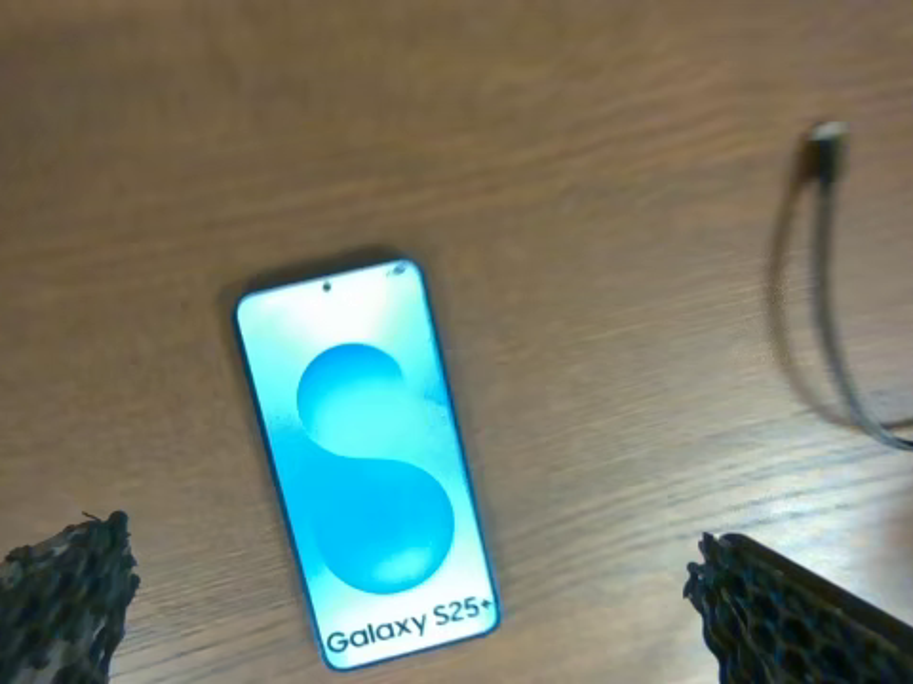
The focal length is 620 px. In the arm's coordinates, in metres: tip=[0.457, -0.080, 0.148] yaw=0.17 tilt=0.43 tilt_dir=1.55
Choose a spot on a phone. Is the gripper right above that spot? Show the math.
Phone: pixel (337, 333)
Spot straight below the gripper: (389, 414)
Gap right in the picture ≈ -0.020 m
Gap up in the picture ≈ 0.032 m
Picture right, in the arm's axes = (cos(yaw), sin(yaw)) = (cos(0.17), sin(0.17)) = (0.986, 0.169)
Picture up, in the arm's axes = (-sin(yaw), cos(yaw)) = (-0.169, 0.986)
Move = gap right × picture right + gap up × picture up = -0.020 × (0.986, 0.169) + 0.032 × (-0.169, 0.986) = (-0.025, 0.028) m
Goal = tip + move = (0.457, -0.080) + (-0.025, 0.028) = (0.432, -0.052) m
Distance to move = √((-0.025)² + 0.028²) = 0.038 m
Lined up (within 0.02 m)? 0.038 ≥ 0.02, so no
